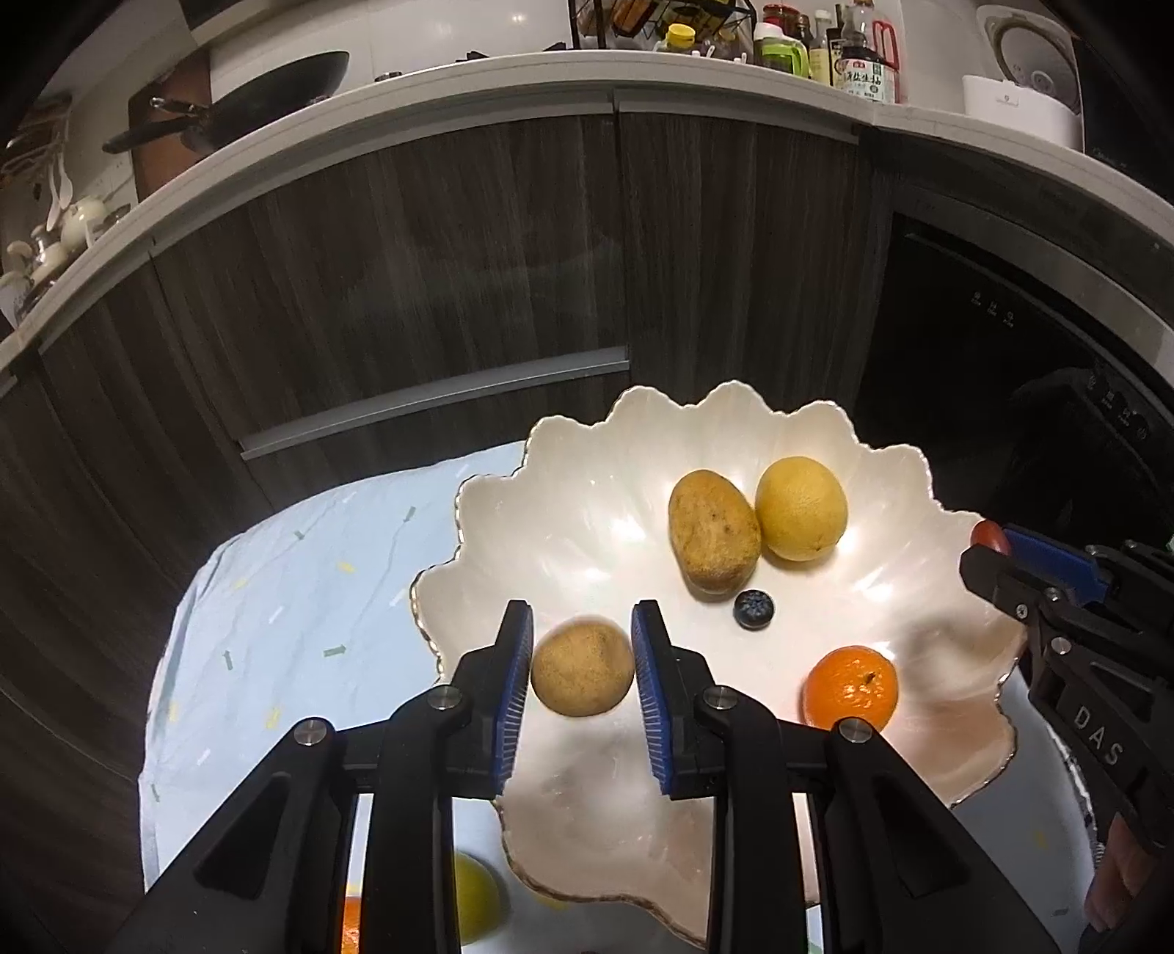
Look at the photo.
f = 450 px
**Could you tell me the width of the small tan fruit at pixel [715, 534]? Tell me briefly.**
Around 49mm, I'd say.

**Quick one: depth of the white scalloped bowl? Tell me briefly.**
254mm.

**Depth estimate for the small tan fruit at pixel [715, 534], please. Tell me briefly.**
Its depth is about 224mm.

